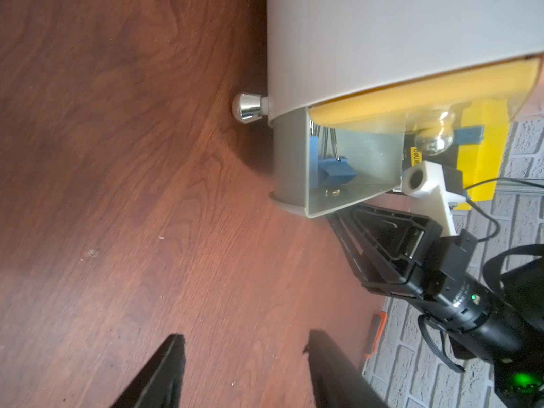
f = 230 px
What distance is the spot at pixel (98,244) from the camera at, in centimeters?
About 13.4 cm.
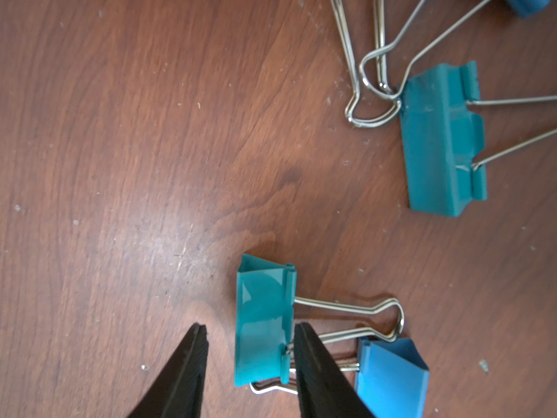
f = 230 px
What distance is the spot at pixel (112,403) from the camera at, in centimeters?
About 12.4 cm.
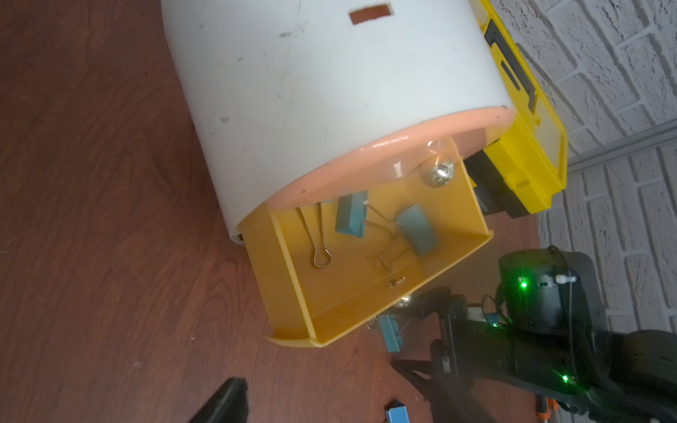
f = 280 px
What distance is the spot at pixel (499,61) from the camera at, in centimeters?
About 38.8 cm.
